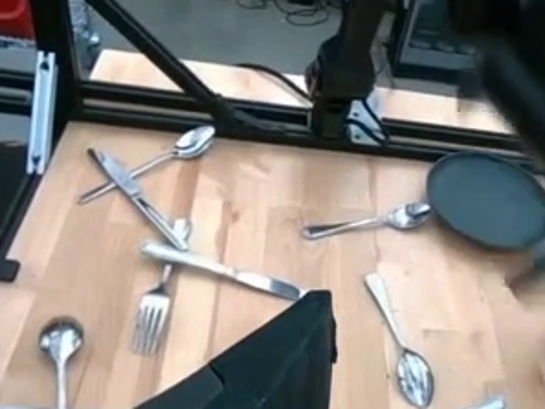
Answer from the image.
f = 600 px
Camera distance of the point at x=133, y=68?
97.7cm
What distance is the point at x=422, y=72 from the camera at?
261.1cm
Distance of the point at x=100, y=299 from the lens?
68.4cm
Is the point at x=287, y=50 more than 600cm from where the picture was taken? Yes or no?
No
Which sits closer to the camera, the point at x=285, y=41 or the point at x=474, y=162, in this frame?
The point at x=474, y=162
